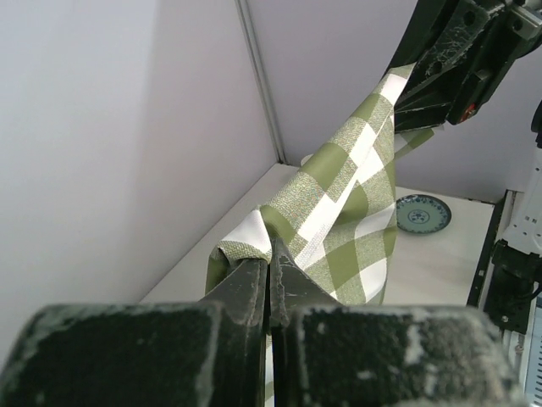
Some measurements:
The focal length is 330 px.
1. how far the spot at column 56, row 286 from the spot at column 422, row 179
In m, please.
0.991
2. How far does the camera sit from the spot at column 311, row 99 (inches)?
40.6
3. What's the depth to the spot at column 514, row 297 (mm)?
640
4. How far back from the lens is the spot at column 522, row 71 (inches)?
27.0
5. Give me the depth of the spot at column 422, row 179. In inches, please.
38.8
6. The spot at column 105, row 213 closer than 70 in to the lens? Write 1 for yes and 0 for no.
1
